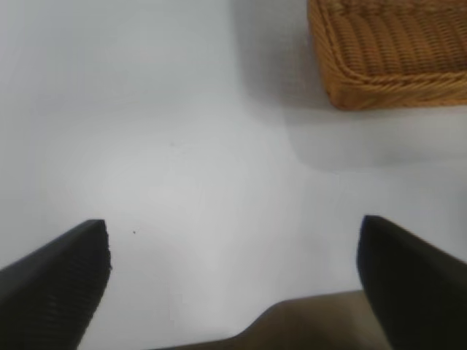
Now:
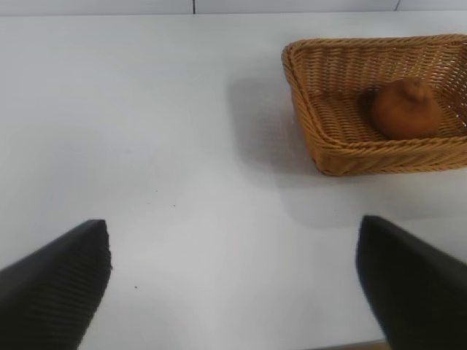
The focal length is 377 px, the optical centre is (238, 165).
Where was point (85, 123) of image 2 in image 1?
[67, 42]
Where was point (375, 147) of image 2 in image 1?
[402, 83]
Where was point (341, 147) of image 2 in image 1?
[363, 83]
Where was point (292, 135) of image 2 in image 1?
[305, 59]
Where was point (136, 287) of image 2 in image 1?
[133, 230]
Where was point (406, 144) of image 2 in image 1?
[438, 78]
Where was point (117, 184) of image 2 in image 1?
[108, 116]
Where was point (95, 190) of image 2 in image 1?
[84, 123]
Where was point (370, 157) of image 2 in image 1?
[394, 94]
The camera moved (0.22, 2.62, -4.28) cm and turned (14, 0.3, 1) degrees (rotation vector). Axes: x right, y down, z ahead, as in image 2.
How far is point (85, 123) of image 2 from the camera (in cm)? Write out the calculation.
Same point in image 1: (67, 42)
Lens distortion: small
Without the rotation = (67, 42) rotated by (-14, -0.3, -1) degrees = (71, 141)
Disparity in y = 141 − 123 = 18 px
Pixels from centre = 141 − 165 = -24 px
Depth = (focal length × move down − pixels from centre × move ahead) / disparity = (377 × 2.62 − (-24) × (-4.28)) / 18 = (987.74 − 102.72) / 18 = 885.02 / 18 = 49.2 cm
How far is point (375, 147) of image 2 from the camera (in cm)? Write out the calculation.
Same point in image 1: (402, 83)
Lens distortion: small
Without the rotation = (402, 83) rotated by (-14, -0.3, -1) degrees = (395, 174)
Disparity in y = 174 − 147 = 27 px
Pixels from centre = 174 − 165 = 9 px
Depth = (focal length × move down − pixels from centre × move ahead) / disparity = (377 × 2.62 − 9 × (-4.28)) / 27 = (987.74 − (-38.52)) / 27 = 1026.26 / 27 = 38.0 cm
